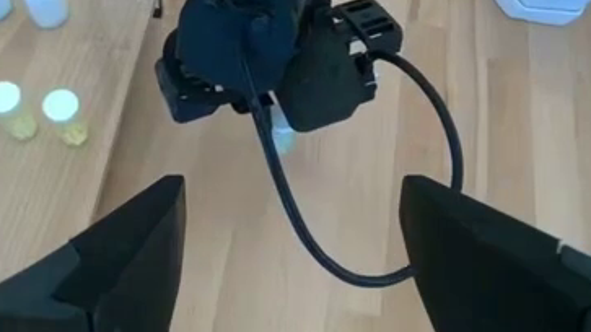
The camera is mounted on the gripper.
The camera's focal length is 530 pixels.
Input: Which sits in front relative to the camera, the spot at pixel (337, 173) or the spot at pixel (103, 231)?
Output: The spot at pixel (103, 231)
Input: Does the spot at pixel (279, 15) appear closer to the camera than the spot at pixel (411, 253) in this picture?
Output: No
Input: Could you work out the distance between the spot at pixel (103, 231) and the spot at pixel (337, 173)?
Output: ~445 mm
